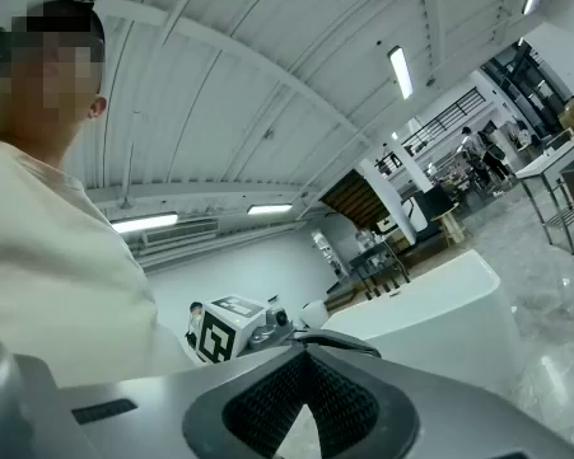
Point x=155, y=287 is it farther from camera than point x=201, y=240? no
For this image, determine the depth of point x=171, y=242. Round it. 2.8 metres, roughly.
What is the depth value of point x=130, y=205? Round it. That's 1.6 metres.
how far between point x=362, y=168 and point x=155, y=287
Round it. I'd say 4.7 metres.
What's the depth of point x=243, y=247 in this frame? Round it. It's roughly 4.3 metres from the lens.
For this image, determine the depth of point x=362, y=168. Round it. Somewhere near 4.2 metres.
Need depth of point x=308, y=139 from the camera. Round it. Around 3.0 metres.
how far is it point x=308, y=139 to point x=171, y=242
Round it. Approximately 2.7 metres.
